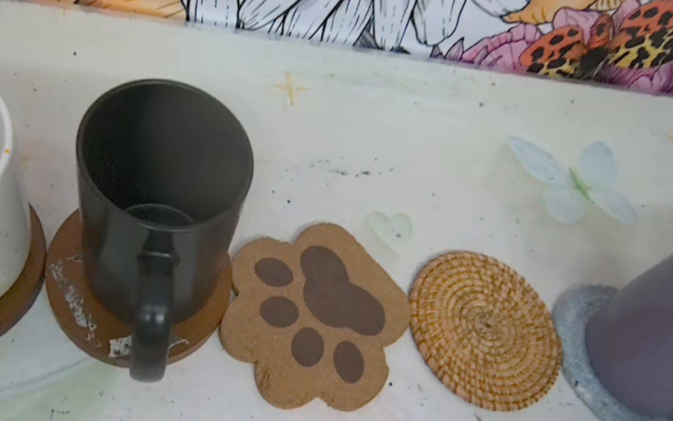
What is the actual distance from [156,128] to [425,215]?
0.725ft

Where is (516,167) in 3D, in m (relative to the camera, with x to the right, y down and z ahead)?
(0.141, -0.029, 0.494)

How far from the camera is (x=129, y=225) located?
0.223 metres

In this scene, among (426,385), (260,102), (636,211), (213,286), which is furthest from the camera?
(636,211)

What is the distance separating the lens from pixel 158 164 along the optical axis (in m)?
0.297

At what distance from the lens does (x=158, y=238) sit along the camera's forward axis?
227mm

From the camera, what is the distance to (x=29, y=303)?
0.928ft

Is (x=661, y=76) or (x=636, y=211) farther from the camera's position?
(x=661, y=76)

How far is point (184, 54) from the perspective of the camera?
0.437 metres

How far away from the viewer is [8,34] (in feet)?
1.272

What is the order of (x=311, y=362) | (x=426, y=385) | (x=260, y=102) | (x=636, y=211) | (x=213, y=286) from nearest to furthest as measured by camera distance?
(x=213, y=286) → (x=311, y=362) → (x=426, y=385) → (x=260, y=102) → (x=636, y=211)

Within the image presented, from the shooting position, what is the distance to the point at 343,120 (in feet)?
1.500

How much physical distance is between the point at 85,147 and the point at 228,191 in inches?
2.87

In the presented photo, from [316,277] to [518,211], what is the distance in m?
0.190

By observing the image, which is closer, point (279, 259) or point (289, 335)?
point (289, 335)

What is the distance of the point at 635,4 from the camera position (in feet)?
1.865

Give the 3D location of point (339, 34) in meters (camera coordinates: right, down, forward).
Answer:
(-0.003, -0.144, 0.530)

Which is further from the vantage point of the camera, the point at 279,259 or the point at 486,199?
the point at 486,199

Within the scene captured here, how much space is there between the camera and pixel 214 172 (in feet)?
0.941

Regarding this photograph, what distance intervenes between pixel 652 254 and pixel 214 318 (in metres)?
0.366

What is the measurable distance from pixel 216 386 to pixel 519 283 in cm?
23.1

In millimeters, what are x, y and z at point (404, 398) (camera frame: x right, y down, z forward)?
(39, 109, 341)

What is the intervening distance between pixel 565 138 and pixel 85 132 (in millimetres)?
431
